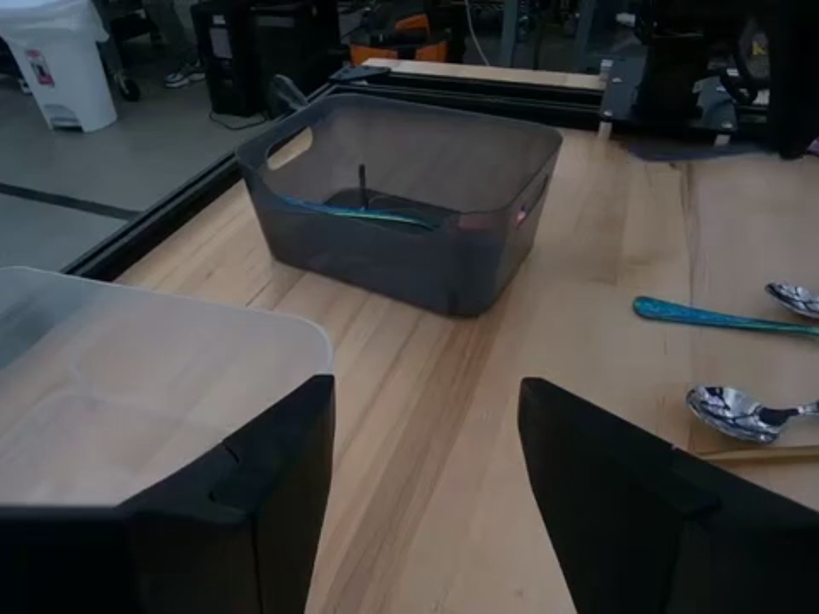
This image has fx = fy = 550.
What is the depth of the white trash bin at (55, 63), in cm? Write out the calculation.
Actual span ≈ 45.3 cm
Opposite edges: (22, 77), (104, 31)
Span in pixels = √((104 − 22)² + (77 − 31)²) = 94 px
Distance = focal length × actual span / span in pixels = 550 × 45.3 / 94 = 265.1 cm
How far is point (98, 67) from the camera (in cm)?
274.6
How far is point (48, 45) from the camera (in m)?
2.552
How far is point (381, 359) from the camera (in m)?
0.324
